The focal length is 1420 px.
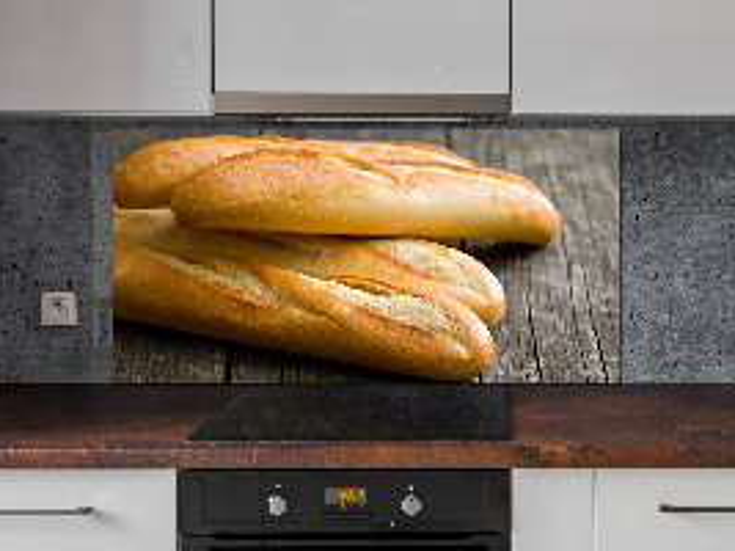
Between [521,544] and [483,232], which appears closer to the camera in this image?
[521,544]

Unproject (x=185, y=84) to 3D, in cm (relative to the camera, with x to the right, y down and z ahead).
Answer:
(-30, -32, 240)

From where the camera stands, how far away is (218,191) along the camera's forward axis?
109 inches

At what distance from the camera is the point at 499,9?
2.35 meters

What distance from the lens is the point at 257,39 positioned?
7.80 ft

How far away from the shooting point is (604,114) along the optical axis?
2.35 m

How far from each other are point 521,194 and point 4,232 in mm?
1011

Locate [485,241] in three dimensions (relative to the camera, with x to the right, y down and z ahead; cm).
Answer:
(23, -7, 275)

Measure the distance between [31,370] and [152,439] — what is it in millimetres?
750

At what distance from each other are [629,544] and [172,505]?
68 cm

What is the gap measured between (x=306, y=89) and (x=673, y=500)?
2.94 feet

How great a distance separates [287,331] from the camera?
2764mm

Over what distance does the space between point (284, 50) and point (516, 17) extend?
386 mm

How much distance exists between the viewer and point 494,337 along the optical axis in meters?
2.74

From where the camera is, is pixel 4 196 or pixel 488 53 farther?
pixel 4 196

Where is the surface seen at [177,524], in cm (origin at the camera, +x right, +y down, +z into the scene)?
(-28, 37, 213)

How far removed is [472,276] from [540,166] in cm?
25

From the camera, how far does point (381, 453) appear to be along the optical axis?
2073 mm

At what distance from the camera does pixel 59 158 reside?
9.27 feet

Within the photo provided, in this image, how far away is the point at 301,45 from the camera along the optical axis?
2.37 metres

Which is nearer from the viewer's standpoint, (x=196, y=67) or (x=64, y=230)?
(x=196, y=67)
